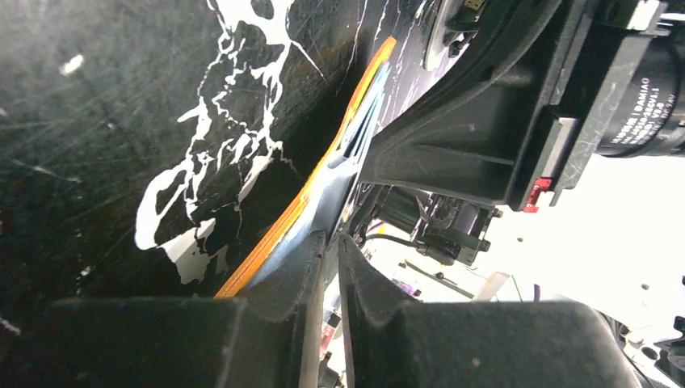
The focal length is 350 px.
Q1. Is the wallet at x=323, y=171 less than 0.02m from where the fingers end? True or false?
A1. false

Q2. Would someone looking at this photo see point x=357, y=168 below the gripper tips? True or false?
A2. false

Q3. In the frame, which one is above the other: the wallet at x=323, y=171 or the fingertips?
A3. the wallet at x=323, y=171

